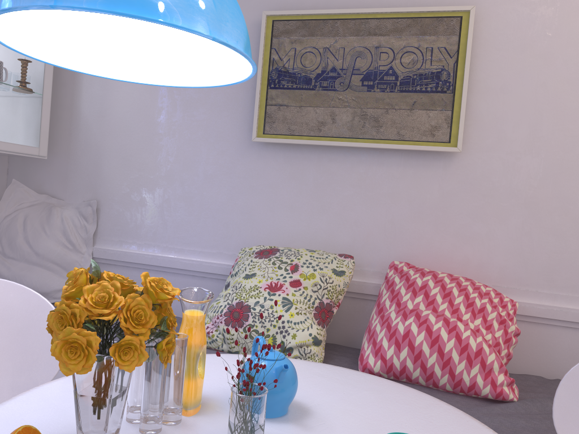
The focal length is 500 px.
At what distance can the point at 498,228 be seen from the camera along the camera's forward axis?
2.19 meters

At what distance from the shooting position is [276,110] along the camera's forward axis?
2408mm

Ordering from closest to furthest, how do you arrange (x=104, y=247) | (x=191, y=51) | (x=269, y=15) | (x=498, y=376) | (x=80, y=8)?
(x=80, y=8), (x=191, y=51), (x=498, y=376), (x=269, y=15), (x=104, y=247)

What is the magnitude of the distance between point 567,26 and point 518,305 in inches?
46.8

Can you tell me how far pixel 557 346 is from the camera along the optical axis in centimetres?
213

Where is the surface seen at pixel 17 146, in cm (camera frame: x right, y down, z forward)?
(-136, -36, 251)

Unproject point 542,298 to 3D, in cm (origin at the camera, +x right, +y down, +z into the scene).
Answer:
(108, 35, 214)

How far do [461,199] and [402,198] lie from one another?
0.85 feet

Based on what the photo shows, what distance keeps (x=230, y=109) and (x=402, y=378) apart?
1514 mm

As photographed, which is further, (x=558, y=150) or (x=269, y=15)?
(x=269, y=15)

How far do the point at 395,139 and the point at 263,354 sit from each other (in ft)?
4.55

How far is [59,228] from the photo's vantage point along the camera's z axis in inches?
107

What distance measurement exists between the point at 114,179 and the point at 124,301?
202 cm

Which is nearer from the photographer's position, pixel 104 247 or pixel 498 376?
pixel 498 376

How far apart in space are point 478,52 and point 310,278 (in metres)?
1.24

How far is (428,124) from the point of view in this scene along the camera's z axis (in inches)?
87.0

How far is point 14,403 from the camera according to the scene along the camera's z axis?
3.59 ft

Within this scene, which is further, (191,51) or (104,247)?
(104,247)

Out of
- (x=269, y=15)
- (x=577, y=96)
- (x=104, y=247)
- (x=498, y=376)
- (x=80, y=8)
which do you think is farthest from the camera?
(x=104, y=247)

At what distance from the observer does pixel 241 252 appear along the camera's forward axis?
2.37 meters

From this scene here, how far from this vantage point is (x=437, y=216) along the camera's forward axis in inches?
89.1

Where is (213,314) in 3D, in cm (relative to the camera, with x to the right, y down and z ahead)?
(-32, 40, 208)

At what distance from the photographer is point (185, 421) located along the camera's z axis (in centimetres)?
108
